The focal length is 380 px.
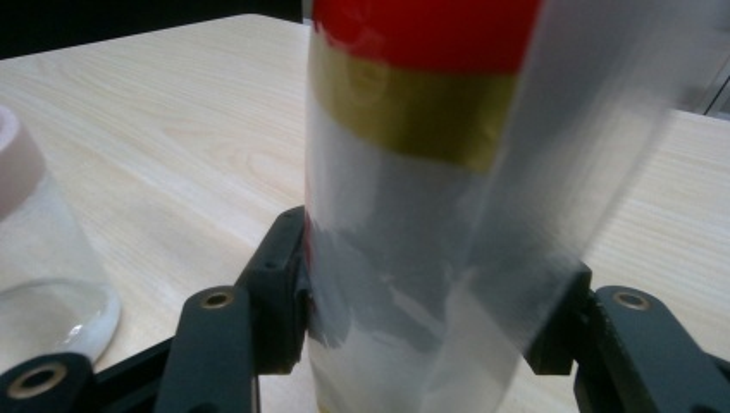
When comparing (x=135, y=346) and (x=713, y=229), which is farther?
(x=713, y=229)

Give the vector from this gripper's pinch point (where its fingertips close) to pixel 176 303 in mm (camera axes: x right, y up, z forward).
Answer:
(-97, -39, 63)

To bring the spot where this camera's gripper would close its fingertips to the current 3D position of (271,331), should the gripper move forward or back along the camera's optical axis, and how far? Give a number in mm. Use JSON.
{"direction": "back", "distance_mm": 40}

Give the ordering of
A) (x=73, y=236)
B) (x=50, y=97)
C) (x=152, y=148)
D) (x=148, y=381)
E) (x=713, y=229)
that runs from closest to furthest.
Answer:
(x=148, y=381) < (x=73, y=236) < (x=713, y=229) < (x=152, y=148) < (x=50, y=97)

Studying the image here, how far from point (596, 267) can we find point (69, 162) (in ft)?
1.155

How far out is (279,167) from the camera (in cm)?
26.9

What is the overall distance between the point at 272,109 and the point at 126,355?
0.244 metres

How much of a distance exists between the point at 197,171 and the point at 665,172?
342 millimetres

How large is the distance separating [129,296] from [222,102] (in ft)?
0.746

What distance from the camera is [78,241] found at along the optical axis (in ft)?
0.470

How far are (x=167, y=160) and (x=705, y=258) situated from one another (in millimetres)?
346

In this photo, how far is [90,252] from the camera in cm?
15.5

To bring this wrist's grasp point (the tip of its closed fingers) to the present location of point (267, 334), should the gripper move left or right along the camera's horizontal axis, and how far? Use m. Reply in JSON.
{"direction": "left", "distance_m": 0.028}

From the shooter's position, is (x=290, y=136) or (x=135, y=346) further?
(x=290, y=136)

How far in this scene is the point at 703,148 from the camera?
309mm

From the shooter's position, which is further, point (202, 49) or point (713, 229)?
point (202, 49)

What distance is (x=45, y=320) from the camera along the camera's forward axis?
0.419 feet

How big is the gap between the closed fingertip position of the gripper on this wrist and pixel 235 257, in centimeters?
11.9

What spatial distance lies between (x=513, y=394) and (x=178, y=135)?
0.294 meters

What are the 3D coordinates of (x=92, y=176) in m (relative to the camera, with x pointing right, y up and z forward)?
(-0.189, 0.021, 0.258)

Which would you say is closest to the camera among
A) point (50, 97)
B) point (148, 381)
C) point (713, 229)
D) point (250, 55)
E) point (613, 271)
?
point (148, 381)

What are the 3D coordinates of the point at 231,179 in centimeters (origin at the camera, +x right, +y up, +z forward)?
(-9.1, 1.8, 25.6)

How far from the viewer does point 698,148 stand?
30.8 centimetres

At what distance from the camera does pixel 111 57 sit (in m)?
0.443

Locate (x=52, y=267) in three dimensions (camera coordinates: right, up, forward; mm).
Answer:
(-107, -21, 128)

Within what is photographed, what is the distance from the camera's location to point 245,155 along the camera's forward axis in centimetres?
28.0

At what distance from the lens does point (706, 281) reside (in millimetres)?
195
